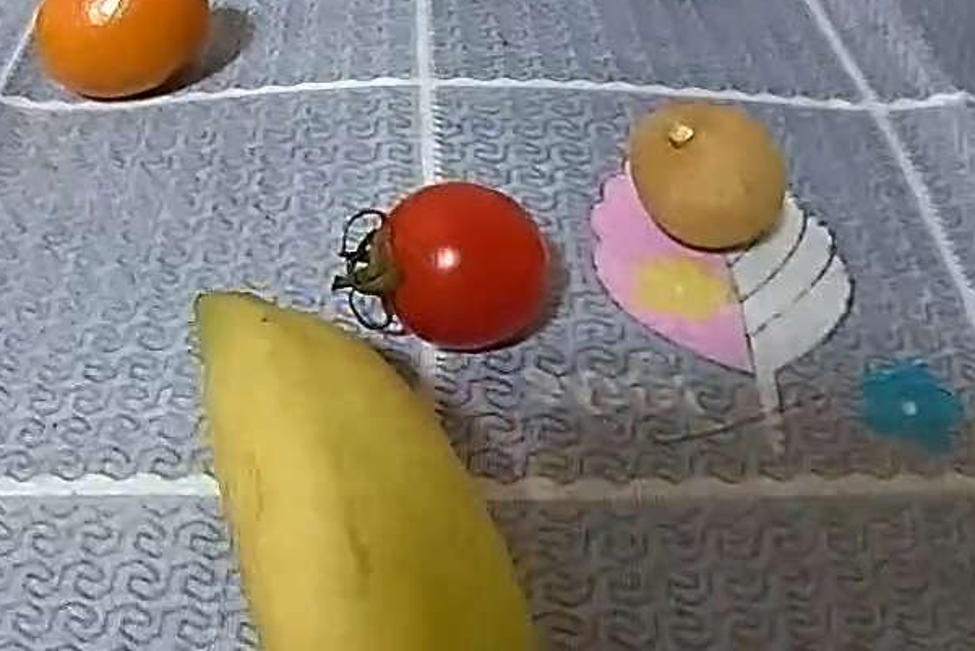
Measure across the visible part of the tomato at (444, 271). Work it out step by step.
True span ≈ 2.7 cm
Endpoints: (428, 339), (467, 182)
Span in the image = √((467 - 428)² + (339 - 182)²) = 162 px
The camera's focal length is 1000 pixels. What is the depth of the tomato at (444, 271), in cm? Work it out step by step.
Depth = focal length · true span / span in the image = 1000 · 2.7 / 162 = 16.7 cm
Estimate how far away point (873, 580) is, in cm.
13.8
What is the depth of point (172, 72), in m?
0.22
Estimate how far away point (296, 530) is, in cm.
11.3
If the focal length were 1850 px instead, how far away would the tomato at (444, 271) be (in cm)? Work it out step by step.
Depth = focal length · true span / span in the image = 1850 · 2.7 / 162 = 30.8 cm
